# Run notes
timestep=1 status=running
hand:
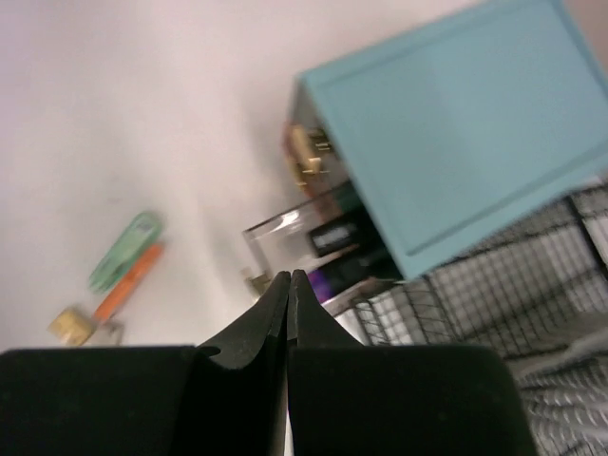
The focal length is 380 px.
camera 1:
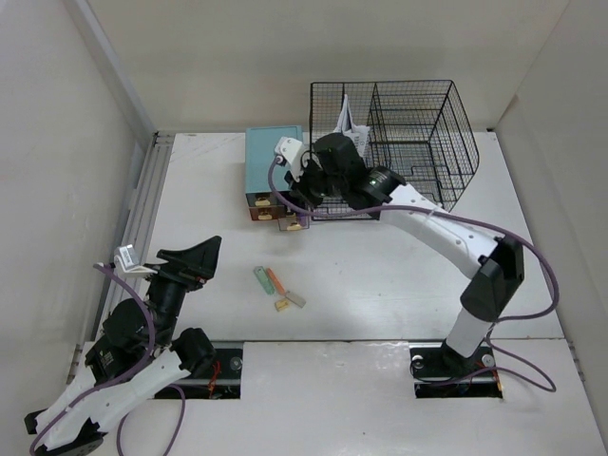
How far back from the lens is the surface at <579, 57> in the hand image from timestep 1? 29.4 centimeters from the camera.
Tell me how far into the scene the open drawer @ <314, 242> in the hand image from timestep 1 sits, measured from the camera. I'd estimate 29.9 centimeters.
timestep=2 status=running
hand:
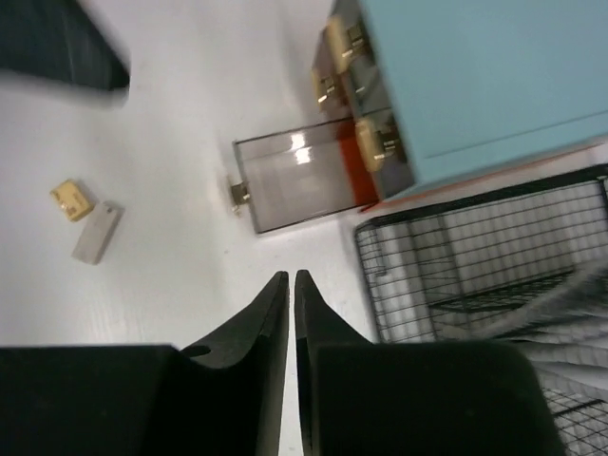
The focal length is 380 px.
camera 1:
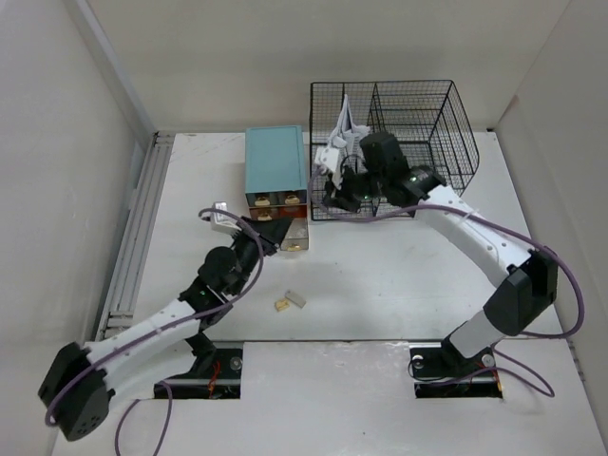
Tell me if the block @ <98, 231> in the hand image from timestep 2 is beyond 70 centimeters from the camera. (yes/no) No.
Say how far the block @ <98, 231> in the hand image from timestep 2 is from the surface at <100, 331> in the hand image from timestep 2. 9.2 centimeters or so.
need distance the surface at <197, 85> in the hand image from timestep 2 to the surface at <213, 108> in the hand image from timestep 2 It's about 2.8 centimeters.
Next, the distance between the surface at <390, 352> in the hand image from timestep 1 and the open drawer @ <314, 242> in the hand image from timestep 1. Approximately 26.6 centimeters.
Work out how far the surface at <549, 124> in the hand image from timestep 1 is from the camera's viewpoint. 28.3 centimeters.
